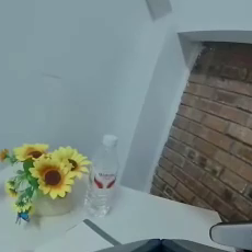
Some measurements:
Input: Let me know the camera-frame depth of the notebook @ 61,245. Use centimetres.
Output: 30 cm
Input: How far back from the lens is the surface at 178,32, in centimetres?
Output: 71 cm
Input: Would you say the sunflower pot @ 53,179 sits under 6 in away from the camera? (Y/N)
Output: N
